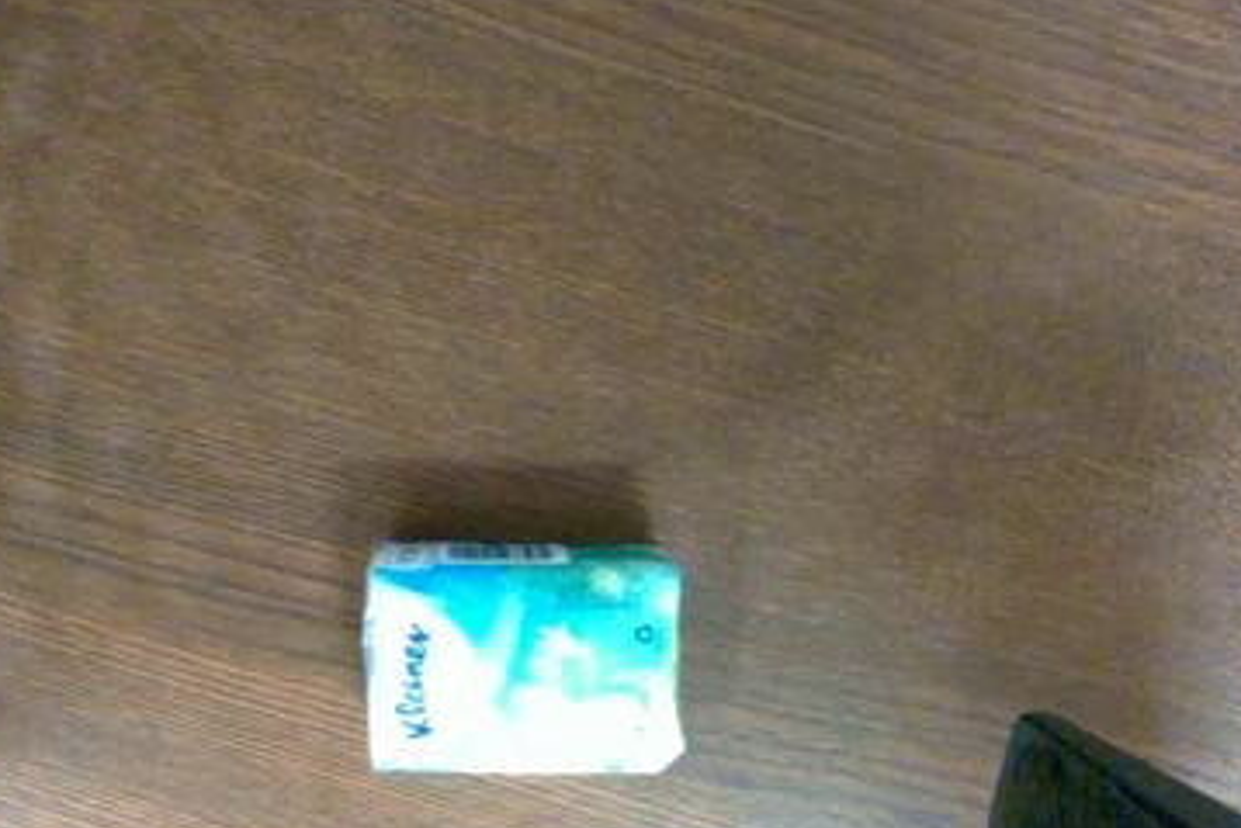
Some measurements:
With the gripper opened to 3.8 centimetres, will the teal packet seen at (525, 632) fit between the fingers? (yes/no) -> No
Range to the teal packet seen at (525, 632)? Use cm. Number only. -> 26.5
